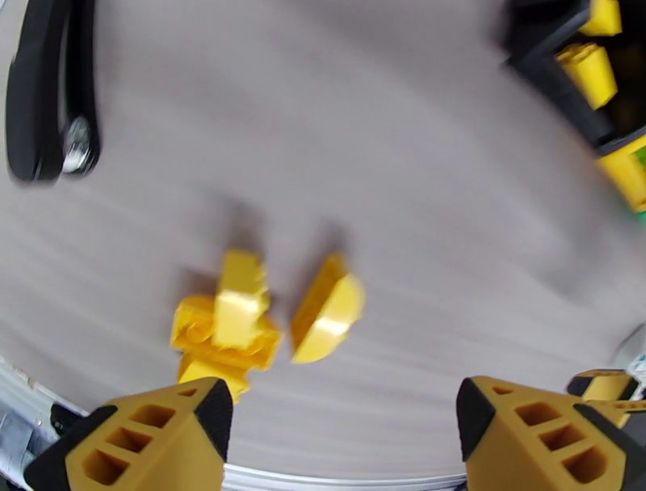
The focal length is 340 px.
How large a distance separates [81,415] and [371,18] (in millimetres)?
394

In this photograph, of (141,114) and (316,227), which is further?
(316,227)

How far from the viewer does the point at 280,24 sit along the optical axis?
5.86 inches

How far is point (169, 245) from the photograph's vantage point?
0.593ft

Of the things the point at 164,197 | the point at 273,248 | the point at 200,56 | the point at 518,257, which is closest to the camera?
the point at 200,56

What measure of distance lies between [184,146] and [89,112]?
0.207ft

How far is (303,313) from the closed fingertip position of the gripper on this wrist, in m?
0.116

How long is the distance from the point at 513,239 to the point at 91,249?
0.297 metres

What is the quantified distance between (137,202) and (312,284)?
0.118 metres

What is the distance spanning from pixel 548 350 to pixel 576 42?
32.1cm

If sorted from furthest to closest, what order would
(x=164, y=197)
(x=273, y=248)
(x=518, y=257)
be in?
(x=518, y=257) → (x=273, y=248) → (x=164, y=197)

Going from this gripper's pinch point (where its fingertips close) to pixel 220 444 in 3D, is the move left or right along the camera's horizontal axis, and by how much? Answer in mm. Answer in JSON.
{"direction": "left", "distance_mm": 35}

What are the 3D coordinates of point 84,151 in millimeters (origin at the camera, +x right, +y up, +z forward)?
(-136, 47, 140)

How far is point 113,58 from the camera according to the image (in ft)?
0.434

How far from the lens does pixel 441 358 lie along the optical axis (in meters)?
0.265

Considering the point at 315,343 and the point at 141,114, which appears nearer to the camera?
the point at 141,114

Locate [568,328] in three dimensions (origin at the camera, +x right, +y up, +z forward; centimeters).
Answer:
(27.3, -10.5, 30.9)

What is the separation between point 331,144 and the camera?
18.0cm

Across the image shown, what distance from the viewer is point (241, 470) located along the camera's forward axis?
0.277 meters

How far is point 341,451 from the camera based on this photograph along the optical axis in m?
0.291

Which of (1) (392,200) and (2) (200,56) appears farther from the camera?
(1) (392,200)

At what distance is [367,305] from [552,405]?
16.6 cm

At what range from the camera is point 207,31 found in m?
0.141

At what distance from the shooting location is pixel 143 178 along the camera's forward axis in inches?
6.42

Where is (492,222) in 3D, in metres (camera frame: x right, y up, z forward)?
(0.113, 0.011, 0.223)

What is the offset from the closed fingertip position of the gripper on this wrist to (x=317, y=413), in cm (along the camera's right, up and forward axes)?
(-1.6, -9.9, 16.9)

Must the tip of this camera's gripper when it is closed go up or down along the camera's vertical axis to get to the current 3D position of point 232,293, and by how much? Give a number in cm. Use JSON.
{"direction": "up", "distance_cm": 2.3}
